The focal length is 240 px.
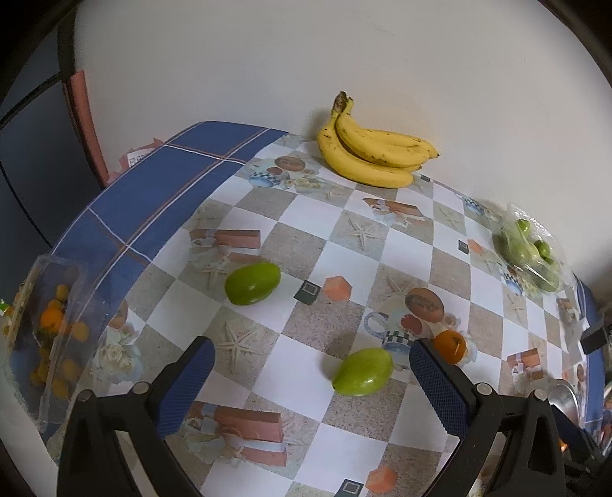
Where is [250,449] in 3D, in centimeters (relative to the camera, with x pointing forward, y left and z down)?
(15.1, 5.0, 15.3)

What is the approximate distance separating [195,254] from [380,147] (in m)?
0.303

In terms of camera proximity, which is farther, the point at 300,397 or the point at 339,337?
the point at 339,337

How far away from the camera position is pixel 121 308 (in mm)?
204

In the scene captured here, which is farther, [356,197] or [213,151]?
[213,151]

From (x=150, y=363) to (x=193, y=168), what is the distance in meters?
0.324

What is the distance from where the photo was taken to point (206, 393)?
0.174m

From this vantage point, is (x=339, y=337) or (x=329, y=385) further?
(x=339, y=337)

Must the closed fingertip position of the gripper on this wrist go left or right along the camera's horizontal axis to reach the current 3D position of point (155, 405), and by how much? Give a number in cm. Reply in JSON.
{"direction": "left", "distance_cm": 5.1}

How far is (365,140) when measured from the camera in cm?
31.6

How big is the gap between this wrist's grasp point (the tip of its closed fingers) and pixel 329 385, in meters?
0.094

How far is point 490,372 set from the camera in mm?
199

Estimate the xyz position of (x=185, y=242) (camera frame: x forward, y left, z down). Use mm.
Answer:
(261, 155, -33)

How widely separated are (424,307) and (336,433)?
0.540 feet

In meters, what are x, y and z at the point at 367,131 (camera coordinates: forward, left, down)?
(0.335, -0.095, -0.229)

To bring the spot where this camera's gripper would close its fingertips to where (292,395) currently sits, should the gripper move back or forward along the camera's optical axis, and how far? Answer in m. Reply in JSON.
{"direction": "forward", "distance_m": 0.054}

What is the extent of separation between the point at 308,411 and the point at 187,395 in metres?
0.135

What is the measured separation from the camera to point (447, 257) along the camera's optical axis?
0.286 meters

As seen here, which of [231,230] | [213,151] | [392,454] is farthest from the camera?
[213,151]

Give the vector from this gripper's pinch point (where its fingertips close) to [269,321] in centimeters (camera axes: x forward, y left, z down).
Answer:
(9.0, 3.9, 1.5)

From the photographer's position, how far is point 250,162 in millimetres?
361

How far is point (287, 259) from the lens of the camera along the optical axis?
261 mm

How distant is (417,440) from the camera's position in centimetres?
16.3

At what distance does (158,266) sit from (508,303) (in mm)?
479

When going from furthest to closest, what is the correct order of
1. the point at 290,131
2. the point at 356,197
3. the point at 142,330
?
the point at 290,131
the point at 356,197
the point at 142,330

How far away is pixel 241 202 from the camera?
12.02 inches

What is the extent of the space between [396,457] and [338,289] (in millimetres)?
184
